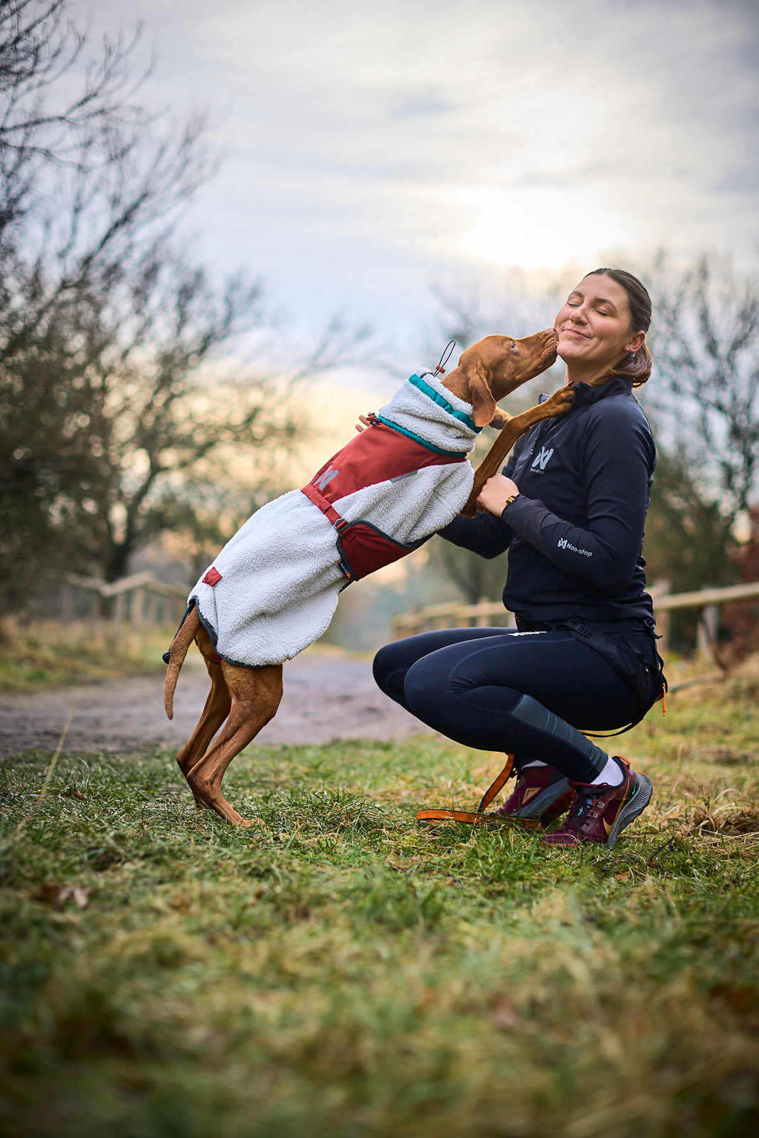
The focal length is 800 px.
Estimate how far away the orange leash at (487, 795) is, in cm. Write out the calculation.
Edge pixels: (417, 819), (540, 820)
Real span: about 39.0 cm
Span in the image = sqrt((540 - 417)^2 + (820 - 819)^2) = 123 px
Depth = focal length * real span / span in the image = 800 * 39.0 / 123 = 253.7 cm
